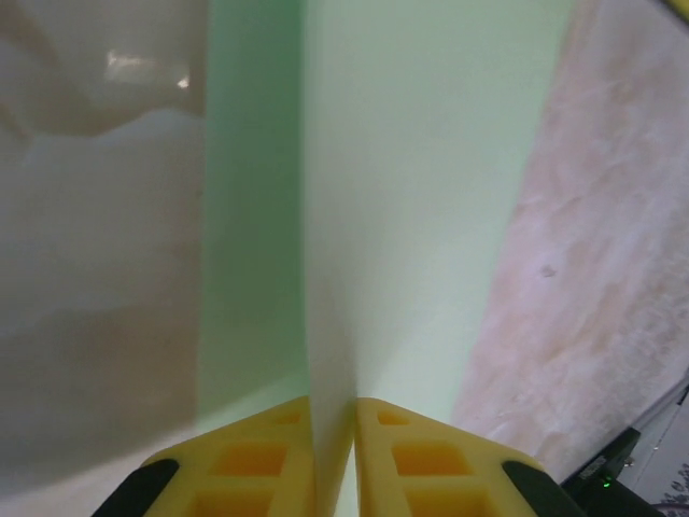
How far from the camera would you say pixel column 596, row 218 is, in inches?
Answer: 6.9 in
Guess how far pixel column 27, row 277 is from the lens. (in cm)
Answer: 6.4 cm
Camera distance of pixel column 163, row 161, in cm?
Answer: 6.9 cm
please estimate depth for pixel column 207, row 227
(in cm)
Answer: 7.8 cm
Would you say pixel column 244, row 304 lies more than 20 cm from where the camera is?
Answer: no
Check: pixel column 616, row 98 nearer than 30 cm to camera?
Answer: yes
